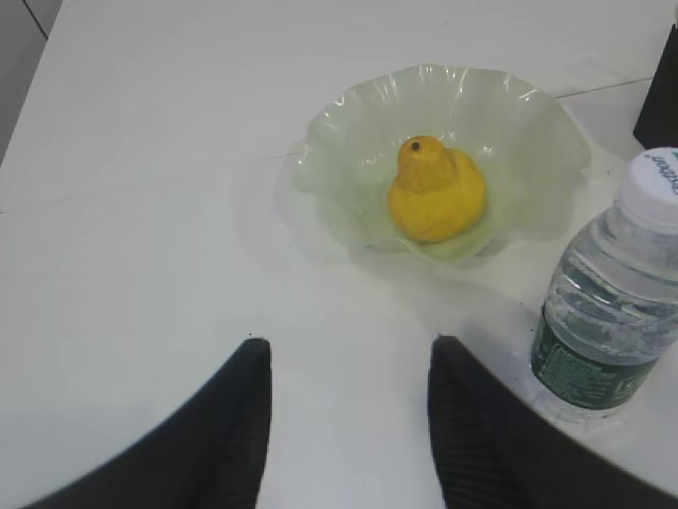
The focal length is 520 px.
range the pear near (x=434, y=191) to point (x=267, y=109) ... 25.7 cm.
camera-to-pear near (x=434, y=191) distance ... 37.0 cm.
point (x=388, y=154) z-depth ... 47.5 cm.
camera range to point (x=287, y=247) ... 43.1 cm.
